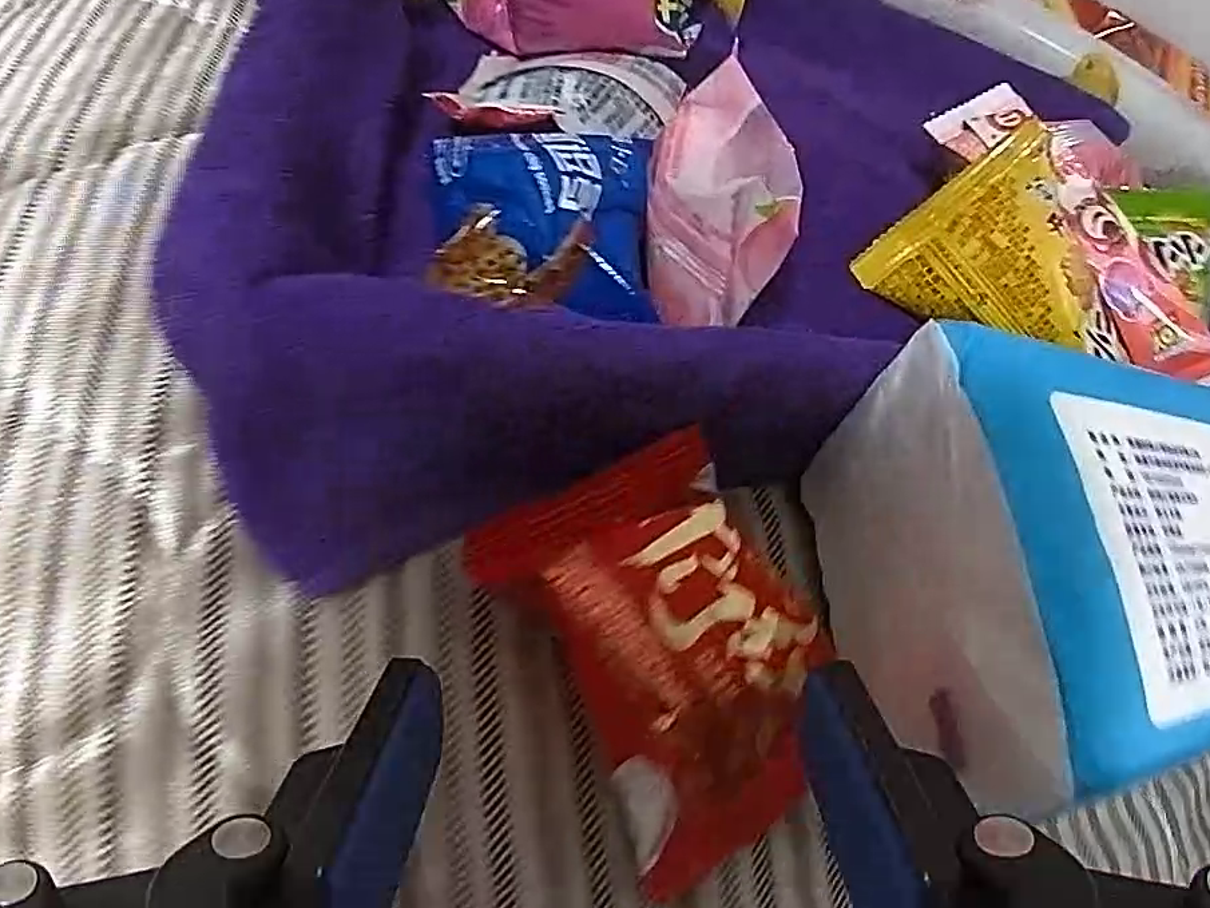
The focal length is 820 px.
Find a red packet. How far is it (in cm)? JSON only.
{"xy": [690, 647], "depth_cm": 12.5}
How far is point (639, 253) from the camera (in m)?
0.169
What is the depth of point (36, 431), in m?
0.128
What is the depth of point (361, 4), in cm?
17.0
